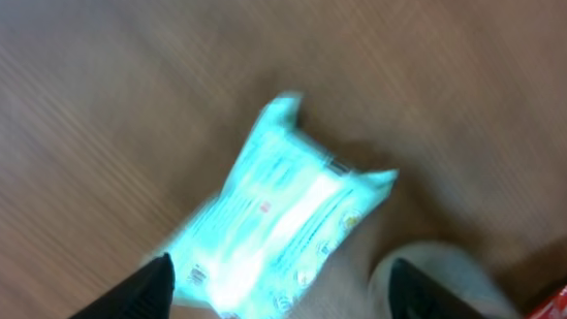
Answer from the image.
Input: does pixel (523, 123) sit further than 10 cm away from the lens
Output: yes
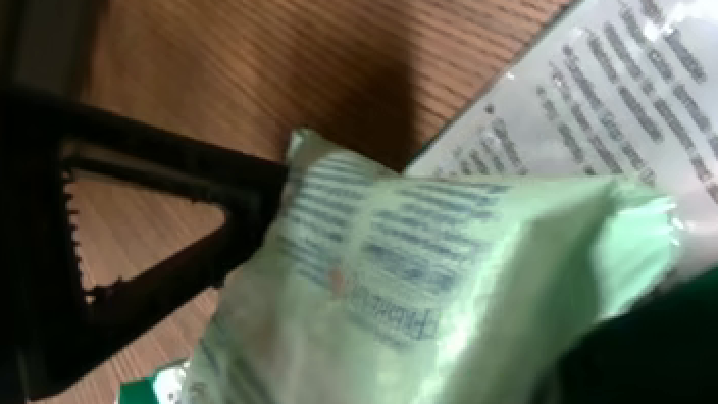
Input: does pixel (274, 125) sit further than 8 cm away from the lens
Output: yes
